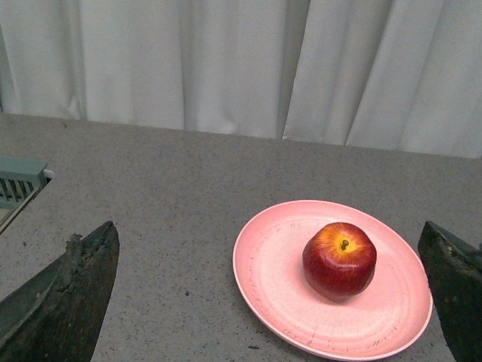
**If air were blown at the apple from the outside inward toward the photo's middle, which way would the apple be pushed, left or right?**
left

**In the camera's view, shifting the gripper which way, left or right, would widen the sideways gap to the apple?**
left

